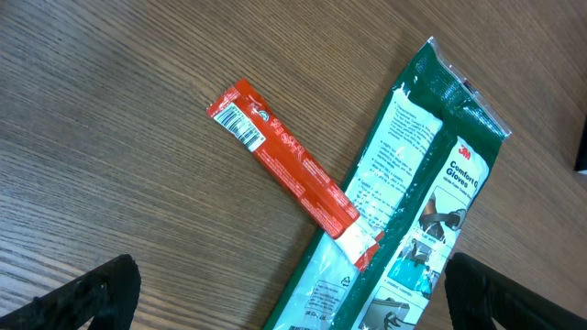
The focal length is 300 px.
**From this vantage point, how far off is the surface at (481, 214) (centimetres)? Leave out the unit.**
29.2

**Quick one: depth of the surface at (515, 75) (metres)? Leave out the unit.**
0.290

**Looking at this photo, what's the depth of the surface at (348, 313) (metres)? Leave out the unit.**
0.231

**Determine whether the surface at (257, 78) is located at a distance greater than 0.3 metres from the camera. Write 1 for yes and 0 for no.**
0

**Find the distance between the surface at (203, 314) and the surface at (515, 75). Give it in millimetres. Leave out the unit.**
350

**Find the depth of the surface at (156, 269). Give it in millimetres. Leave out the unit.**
188

